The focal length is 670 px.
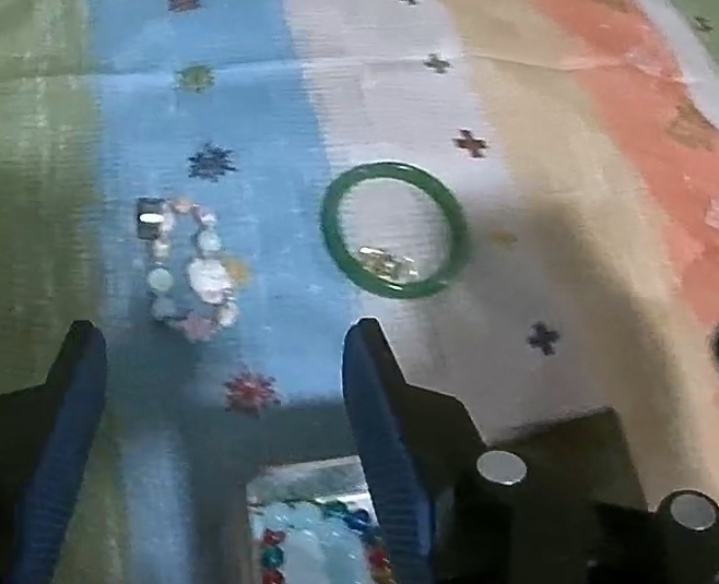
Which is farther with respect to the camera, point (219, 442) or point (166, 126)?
point (166, 126)

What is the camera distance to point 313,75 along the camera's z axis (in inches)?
13.86

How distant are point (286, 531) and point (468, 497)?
0.174m

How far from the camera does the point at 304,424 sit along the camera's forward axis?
269 mm

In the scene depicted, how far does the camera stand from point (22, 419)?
0.088m

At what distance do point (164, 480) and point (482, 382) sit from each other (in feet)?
0.470

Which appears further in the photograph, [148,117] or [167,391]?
[148,117]

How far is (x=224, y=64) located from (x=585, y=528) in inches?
12.55

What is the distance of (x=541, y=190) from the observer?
359 mm

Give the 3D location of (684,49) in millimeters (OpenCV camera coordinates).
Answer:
(277, -182, 483)

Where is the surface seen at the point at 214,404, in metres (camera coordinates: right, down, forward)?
(-0.056, 0.046, 0.262)

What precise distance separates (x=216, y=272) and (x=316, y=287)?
44 millimetres

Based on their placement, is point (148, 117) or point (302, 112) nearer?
point (148, 117)

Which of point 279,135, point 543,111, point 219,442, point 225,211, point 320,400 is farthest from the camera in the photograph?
point 543,111

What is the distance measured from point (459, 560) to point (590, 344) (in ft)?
0.869

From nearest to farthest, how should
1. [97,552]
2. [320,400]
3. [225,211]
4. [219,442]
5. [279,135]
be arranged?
[97,552] → [219,442] → [320,400] → [225,211] → [279,135]

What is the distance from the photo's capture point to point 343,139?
1.105 ft

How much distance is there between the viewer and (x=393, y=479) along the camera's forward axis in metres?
0.097

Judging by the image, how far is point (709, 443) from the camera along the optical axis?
315 millimetres

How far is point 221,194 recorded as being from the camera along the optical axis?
0.306 m

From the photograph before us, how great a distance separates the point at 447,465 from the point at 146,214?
0.233 metres

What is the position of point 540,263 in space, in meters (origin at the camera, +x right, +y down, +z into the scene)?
(0.093, -0.012, 0.337)

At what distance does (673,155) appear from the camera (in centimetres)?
41.0
